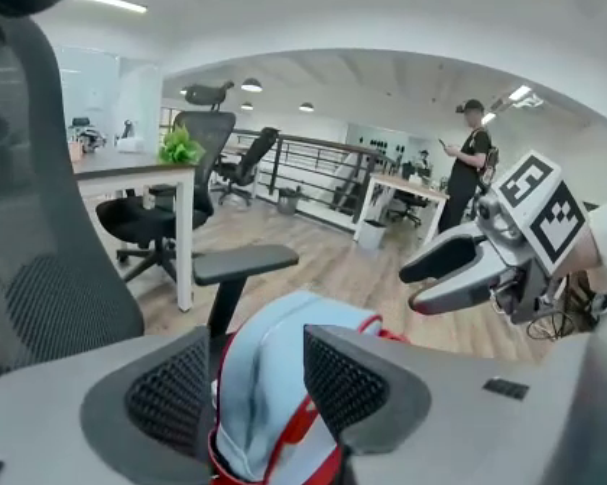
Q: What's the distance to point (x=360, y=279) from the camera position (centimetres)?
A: approximately 180 cm
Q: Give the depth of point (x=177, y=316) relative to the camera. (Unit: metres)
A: approximately 0.99 m
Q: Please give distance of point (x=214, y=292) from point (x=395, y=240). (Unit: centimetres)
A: approximately 243 cm
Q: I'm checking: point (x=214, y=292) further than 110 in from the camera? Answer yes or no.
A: no
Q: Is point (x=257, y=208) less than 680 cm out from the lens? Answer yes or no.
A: yes
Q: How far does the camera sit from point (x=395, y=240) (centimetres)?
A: approximately 289 cm
